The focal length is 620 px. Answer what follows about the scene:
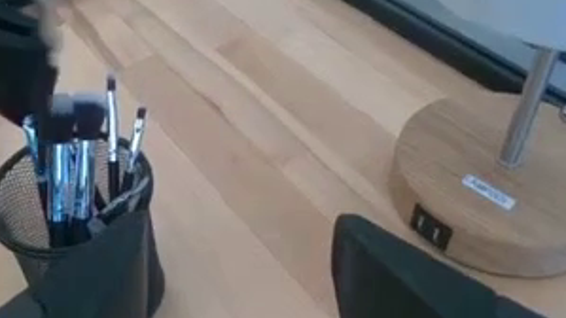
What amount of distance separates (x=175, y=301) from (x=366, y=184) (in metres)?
0.165

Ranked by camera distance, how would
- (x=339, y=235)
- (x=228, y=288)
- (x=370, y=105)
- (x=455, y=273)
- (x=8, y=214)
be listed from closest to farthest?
(x=455, y=273), (x=339, y=235), (x=8, y=214), (x=228, y=288), (x=370, y=105)

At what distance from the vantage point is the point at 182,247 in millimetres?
415

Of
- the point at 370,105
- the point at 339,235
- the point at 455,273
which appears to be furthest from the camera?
the point at 370,105

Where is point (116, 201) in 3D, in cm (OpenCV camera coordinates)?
(-8.7, 2.2, 31.3)

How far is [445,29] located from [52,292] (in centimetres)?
54.9

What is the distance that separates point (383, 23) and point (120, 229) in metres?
0.551

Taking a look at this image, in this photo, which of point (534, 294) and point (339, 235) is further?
point (534, 294)

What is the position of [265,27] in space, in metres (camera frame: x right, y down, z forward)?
(-0.019, -0.130, 0.612)

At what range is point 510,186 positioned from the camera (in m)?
0.415

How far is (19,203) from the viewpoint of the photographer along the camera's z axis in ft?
1.066

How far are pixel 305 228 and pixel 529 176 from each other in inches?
5.71

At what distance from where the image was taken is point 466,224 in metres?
0.395

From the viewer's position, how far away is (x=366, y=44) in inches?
23.32

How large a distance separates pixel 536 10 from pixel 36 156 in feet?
0.829

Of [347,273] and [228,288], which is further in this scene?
[228,288]

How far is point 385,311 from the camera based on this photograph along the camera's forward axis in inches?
3.48

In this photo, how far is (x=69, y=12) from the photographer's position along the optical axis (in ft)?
2.086

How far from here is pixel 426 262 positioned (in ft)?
0.294

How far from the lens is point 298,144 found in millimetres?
491

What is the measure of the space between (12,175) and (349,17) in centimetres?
39.9

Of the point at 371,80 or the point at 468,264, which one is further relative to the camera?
the point at 371,80

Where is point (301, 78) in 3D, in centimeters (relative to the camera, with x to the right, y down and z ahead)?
(1.5, -7.1, 55.3)
